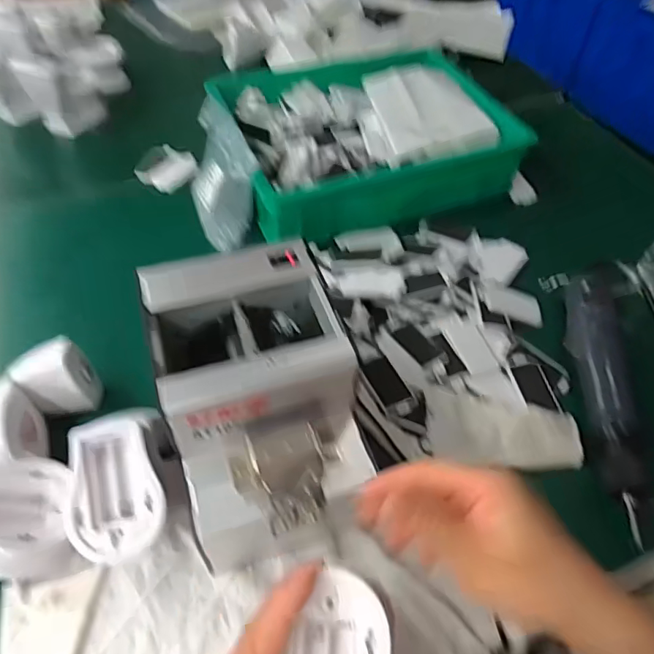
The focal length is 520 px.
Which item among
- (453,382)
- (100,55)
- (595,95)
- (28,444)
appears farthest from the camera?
(595,95)

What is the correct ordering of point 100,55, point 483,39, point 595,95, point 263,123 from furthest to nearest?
point 595,95, point 483,39, point 100,55, point 263,123

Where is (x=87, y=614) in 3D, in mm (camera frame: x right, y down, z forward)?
(-165, 198, 362)

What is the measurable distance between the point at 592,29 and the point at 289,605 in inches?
80.64

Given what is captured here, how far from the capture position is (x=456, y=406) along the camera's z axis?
0.460m

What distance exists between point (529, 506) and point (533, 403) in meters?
0.206

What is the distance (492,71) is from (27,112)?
0.697 meters

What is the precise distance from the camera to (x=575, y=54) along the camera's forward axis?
1.807 metres

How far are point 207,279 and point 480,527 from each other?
0.239 meters

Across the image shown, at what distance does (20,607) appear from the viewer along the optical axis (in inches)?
14.20

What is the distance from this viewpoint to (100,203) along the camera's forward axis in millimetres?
646

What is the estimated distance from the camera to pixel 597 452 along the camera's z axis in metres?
0.437

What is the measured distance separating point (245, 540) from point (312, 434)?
4.45 inches

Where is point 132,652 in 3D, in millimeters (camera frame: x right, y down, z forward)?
(-130, 218, 351)

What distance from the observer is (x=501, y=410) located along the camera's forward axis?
460 millimetres

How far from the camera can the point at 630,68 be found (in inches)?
65.53

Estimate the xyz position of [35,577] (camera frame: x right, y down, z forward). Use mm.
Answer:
(-208, 179, 374)

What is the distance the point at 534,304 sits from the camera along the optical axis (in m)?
0.544

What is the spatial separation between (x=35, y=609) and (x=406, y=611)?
25.8 centimetres

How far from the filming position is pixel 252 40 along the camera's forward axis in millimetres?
804

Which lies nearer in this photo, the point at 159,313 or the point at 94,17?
the point at 159,313

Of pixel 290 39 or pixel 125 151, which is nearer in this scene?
pixel 125 151

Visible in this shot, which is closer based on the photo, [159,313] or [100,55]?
[159,313]
